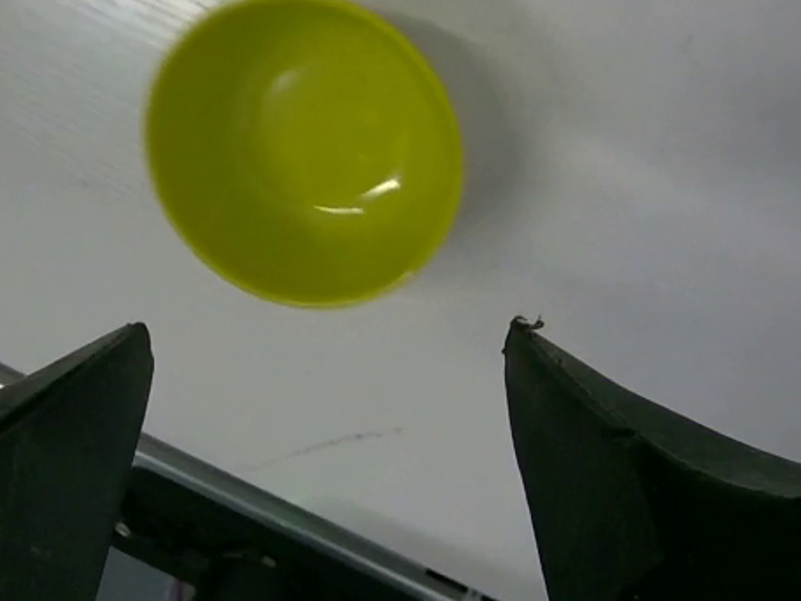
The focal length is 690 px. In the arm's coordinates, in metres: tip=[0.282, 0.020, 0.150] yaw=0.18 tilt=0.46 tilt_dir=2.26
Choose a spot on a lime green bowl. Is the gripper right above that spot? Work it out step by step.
Lime green bowl: at (305, 155)
Where the gripper would land: (416, 156)
Error right in the picture: about -0.045 m
Error up in the picture: about -0.005 m
Picture right, in the arm's axes = (cos(yaw), sin(yaw)) = (cos(0.18), sin(0.18)) = (0.984, 0.179)
Picture up, in the arm's axes = (-sin(yaw), cos(yaw)) = (-0.179, 0.984)
Move = error right * picture right + error up * picture up = -0.045 * (0.984, 0.179) + (-0.005) * (-0.179, 0.984) = (-0.043, -0.013) m
Target = tip + move = (0.282, 0.020) + (-0.043, -0.013) = (0.239, 0.007) m
Distance to move = sqrt((-0.043)^2 + (-0.013)^2) = 0.045 m
Lined up (within 0.02 m)? 0.045 >= 0.02, so no
